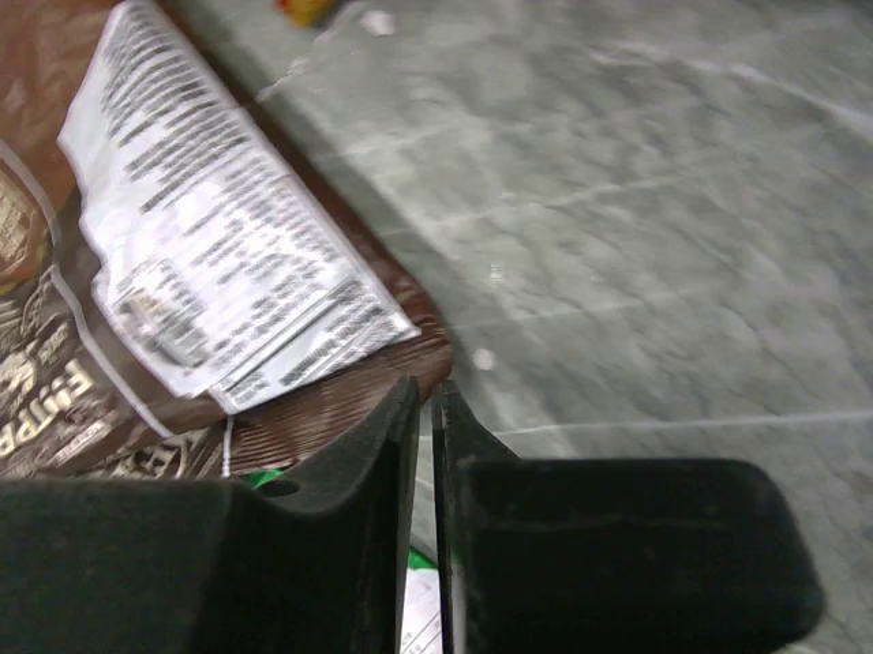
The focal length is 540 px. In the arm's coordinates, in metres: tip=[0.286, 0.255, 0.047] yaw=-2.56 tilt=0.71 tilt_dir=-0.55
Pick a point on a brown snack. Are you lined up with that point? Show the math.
Brown snack: pixel (206, 300)
Going straight down, the gripper lands at: (473, 347)
Offset right in the picture ≈ -0.072 m
Offset up in the picture ≈ 0.020 m
Picture right, in the arm's axes = (cos(yaw), sin(yaw)) = (cos(-2.56), sin(-2.56)) = (-0.836, -0.549)
Picture up, in the arm's axes = (-sin(yaw), cos(yaw)) = (0.549, -0.836)
Move = offset right × picture right + offset up × picture up = -0.072 × (-0.836, -0.549) + 0.020 × (0.549, -0.836) = (0.071, 0.023) m
New position = tip + move = (0.286, 0.255) + (0.071, 0.023) = (0.357, 0.278) m
Length of the move = √(0.071² + 0.023²) = 0.075 m
Lined up (within 0.02 m)? 0.075 ≥ 0.02, so no
